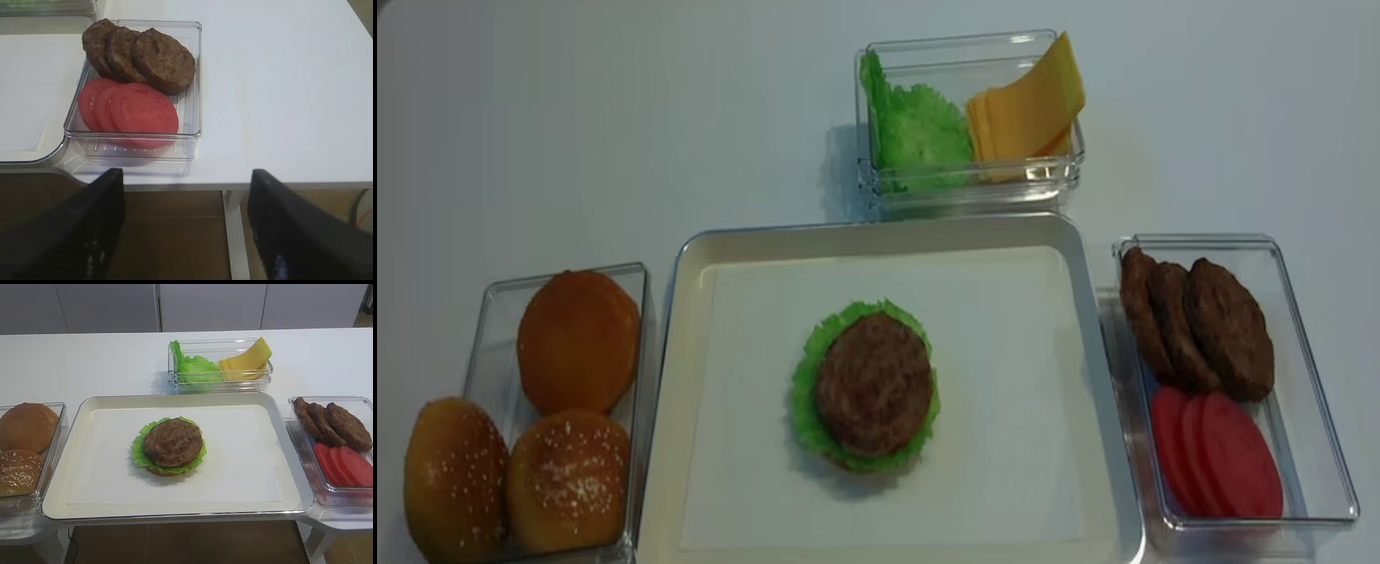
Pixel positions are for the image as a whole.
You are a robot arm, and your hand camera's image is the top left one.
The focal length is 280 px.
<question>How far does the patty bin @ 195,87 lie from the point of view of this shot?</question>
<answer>Roughly 37.6 cm from the viewpoint.</answer>
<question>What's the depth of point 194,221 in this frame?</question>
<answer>Estimated at 97.3 cm.</answer>
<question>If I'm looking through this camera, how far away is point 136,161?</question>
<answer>Looks like 30.9 cm.</answer>
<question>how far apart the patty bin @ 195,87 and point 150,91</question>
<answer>My estimate is 6.9 cm.</answer>
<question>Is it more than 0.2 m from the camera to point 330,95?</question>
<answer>yep</answer>
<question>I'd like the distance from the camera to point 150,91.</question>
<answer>About 33.5 cm.</answer>
